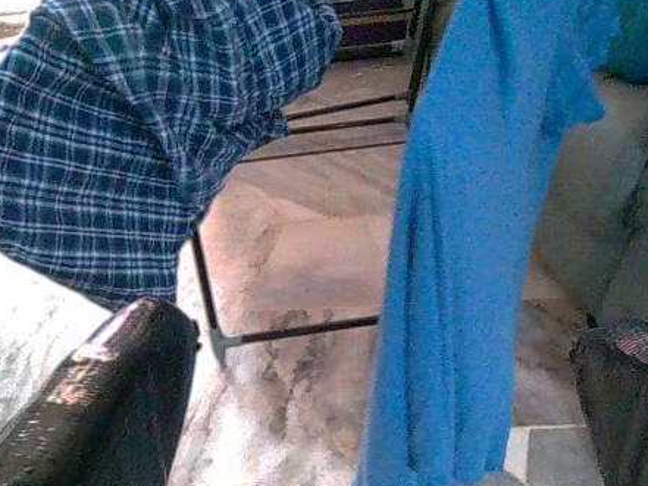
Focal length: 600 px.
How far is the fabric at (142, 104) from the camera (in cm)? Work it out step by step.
Actual span: about 15.8 cm
Edges: (30, 28), (232, 164)
Span in pixels = sqrt((232 - 30)^2 + (164 - 28)^2) = 244 px
Distance from the camera = focal length * actual span / span in pixels = 600 * 15.8 / 244 = 38.9 cm
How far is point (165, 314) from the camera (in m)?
0.09
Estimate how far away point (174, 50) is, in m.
0.37
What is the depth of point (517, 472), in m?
0.91
